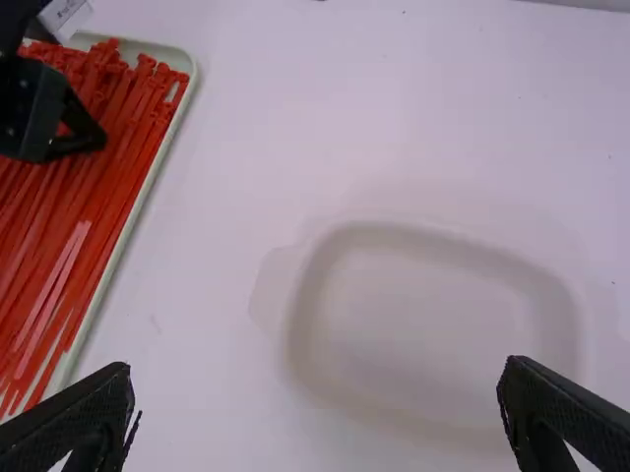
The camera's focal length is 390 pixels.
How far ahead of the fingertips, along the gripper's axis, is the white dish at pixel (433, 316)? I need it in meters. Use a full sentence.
Projected onto the approach axis, the distance from the fingertips to the white dish at pixel (433, 316) comes to 0.163m.
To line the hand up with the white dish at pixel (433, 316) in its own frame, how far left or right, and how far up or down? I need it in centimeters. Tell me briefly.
Move the gripper 8.5cm right and 10.2cm down.
